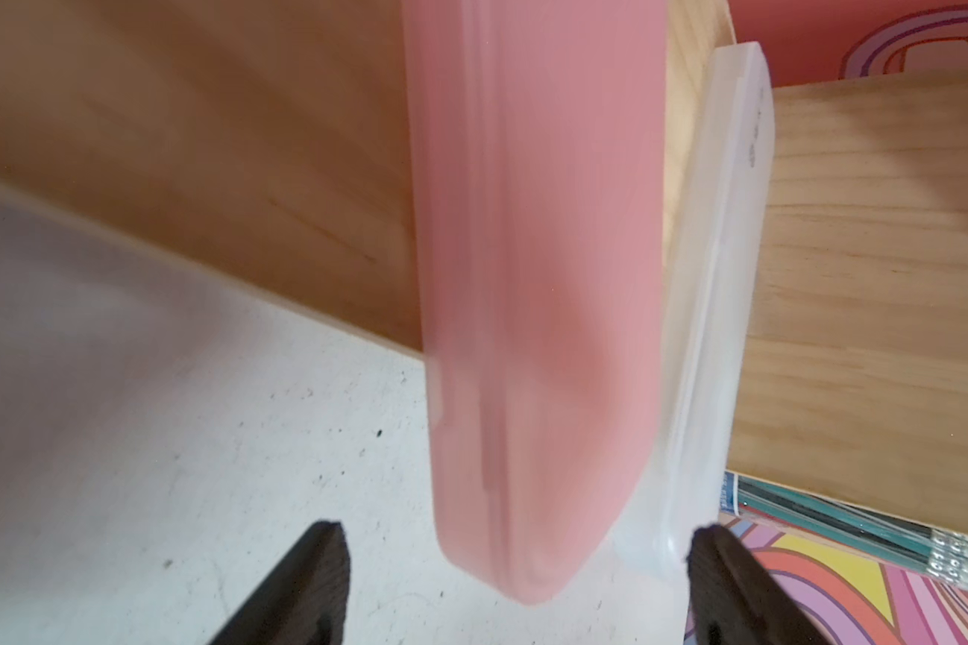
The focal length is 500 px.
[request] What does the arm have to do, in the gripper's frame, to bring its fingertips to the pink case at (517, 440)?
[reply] Left by 0.003 meters, up by 0.024 meters and forward by 0.003 meters
